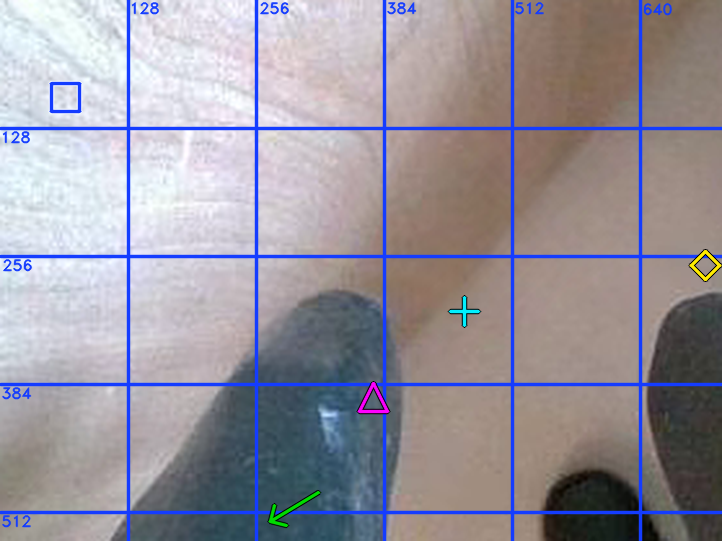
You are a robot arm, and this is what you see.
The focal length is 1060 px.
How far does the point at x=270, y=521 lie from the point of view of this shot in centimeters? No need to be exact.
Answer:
6
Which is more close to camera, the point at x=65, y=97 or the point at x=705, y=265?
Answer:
point at x=65, y=97
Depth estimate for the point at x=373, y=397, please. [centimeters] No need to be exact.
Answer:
8
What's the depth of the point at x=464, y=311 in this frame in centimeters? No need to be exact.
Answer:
64
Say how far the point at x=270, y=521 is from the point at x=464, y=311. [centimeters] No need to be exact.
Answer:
58
